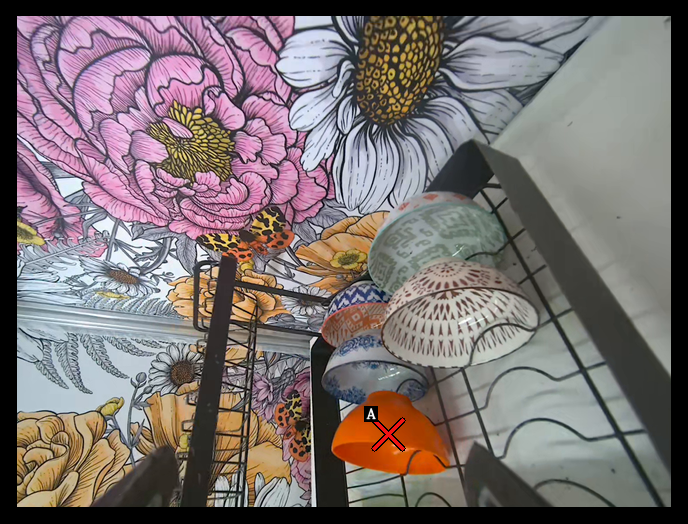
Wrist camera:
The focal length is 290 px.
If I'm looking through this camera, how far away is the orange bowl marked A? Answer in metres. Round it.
0.26
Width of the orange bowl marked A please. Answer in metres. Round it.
0.10
